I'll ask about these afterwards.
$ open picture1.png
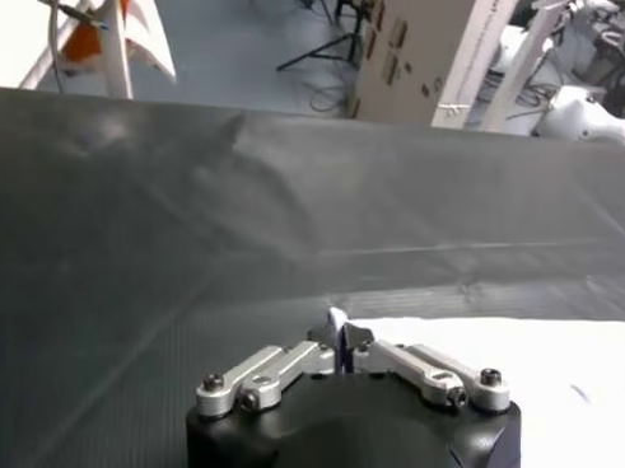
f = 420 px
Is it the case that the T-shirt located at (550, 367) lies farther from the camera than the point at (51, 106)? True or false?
False.
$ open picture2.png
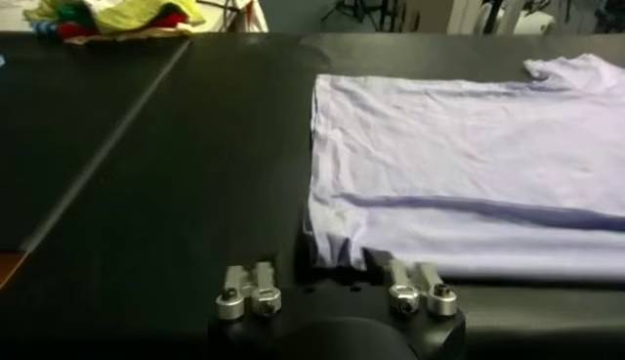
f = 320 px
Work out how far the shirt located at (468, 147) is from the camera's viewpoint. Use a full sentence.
Seen from the camera, the shirt located at (468, 147) lies at a depth of 14.1 inches.
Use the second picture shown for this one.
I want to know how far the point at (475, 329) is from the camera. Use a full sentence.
The range from the camera to the point at (475, 329) is 8.6 inches.
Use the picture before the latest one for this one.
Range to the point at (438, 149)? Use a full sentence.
The scene depth at the point at (438, 149) is 14.4 inches.
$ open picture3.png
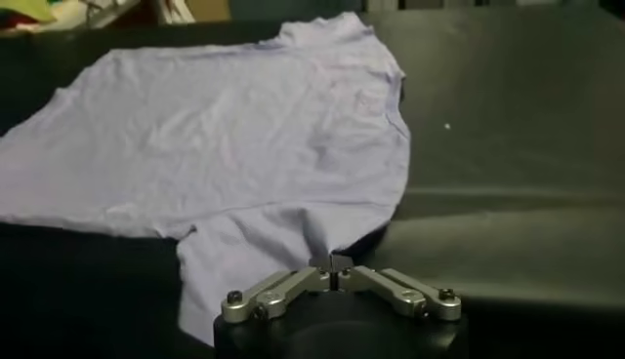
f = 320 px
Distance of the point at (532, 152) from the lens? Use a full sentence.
Seen from the camera, the point at (532, 152) lies at a depth of 13.6 inches.
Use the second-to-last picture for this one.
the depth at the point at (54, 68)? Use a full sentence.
From the lens, the point at (54, 68) is about 20.0 inches away.
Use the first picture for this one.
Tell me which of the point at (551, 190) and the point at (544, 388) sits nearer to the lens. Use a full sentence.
Of the point at (551, 190) and the point at (544, 388), nearest the camera position is the point at (544, 388).
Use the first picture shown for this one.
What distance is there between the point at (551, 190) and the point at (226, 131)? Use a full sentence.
The direct distance between the point at (551, 190) and the point at (226, 131) works out to 10.9 inches.
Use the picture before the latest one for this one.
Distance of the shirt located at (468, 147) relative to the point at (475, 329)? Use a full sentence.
The straight-line distance between the point at (475, 329) and the shirt located at (468, 147) is 8.2 inches.
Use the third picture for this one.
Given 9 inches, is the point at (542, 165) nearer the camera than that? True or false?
False.
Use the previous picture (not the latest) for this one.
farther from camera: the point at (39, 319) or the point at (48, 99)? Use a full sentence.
Comparing the point at (48, 99) and the point at (39, 319), the more distant object is the point at (48, 99).
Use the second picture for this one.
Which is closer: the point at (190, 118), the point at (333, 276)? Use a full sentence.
Between the point at (190, 118) and the point at (333, 276), the one closer to the camera is the point at (333, 276).
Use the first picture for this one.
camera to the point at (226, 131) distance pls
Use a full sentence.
The scene depth at the point at (226, 131) is 13.2 inches.
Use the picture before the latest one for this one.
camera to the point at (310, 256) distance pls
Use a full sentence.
The z-distance from the camera to the point at (310, 256) is 10.4 inches.
